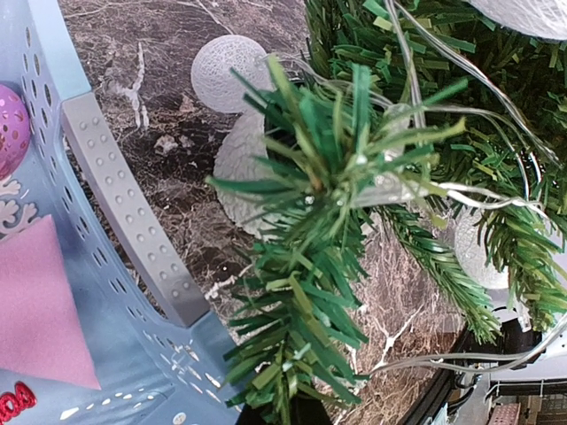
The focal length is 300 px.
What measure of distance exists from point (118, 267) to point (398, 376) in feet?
1.065

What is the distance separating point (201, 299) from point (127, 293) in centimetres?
4.7

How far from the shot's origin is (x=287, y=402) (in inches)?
2.64

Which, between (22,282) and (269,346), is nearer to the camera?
(269,346)

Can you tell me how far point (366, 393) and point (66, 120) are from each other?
1.032 feet

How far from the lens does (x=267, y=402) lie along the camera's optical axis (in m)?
0.068

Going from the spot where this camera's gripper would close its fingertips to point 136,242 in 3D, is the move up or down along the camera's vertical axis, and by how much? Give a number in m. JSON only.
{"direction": "up", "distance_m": 0.046}

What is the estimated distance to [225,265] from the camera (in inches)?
7.59

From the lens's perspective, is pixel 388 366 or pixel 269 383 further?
pixel 388 366

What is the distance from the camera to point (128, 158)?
16.4 centimetres

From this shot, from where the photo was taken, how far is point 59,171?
0.103 m

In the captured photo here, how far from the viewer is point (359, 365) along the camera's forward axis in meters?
0.257

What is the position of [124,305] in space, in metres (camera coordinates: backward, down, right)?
(-0.127, 0.043, -0.071)

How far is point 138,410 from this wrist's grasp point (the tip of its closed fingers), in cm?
10.2

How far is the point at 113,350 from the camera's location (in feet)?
0.435

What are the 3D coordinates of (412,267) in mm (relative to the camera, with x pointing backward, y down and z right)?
(-358, 69, 174)

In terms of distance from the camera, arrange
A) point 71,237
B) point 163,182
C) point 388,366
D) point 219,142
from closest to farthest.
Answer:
1. point 71,237
2. point 163,182
3. point 219,142
4. point 388,366

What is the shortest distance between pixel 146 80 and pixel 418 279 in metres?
0.377

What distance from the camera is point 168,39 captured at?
19.6 centimetres

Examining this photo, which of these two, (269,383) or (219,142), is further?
(219,142)

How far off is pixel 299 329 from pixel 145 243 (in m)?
0.050

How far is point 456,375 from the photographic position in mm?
407

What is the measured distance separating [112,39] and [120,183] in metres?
0.157

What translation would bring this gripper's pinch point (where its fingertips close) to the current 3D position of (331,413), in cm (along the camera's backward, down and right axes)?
(-13.0, 12.1, 4.6)

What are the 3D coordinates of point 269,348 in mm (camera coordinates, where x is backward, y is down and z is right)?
(-84, 40, -2)

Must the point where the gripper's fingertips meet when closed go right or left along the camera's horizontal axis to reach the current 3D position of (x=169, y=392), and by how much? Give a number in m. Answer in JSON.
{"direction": "left", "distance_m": 0.063}

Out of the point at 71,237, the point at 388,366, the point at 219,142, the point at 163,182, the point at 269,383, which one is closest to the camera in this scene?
the point at 269,383
